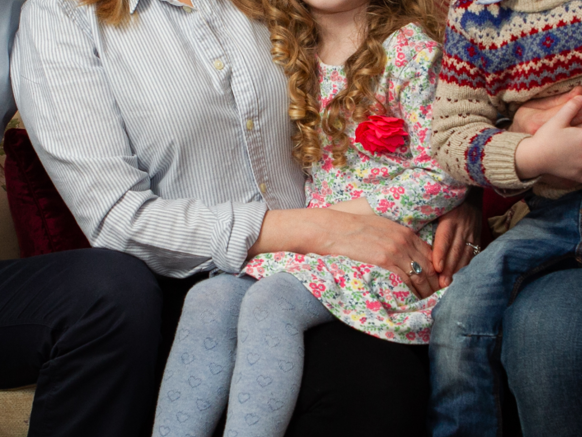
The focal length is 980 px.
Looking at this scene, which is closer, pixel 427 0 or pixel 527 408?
pixel 527 408

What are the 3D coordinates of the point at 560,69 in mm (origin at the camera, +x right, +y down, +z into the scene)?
(336, -186, 1210)

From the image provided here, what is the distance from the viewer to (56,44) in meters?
1.36

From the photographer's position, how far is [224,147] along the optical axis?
4.70 ft

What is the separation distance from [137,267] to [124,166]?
5.8 inches

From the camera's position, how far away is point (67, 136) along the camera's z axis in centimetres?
135

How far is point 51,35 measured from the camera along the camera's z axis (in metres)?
1.37

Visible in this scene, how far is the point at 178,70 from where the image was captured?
140cm

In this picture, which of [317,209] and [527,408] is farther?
[317,209]

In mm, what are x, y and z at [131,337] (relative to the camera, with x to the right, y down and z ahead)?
(-193, 142, 1216)

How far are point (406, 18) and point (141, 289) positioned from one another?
58 cm

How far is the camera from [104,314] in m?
1.22

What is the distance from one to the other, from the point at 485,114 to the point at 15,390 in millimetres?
715

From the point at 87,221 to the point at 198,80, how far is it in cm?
25

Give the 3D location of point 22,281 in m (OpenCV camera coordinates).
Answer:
(-0.35, 0.08, 1.31)

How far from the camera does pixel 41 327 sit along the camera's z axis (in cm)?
124

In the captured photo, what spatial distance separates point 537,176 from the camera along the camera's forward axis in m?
1.21

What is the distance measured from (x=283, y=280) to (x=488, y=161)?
0.98ft

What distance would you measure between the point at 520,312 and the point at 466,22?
381 millimetres

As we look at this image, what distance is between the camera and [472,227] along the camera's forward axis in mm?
1465
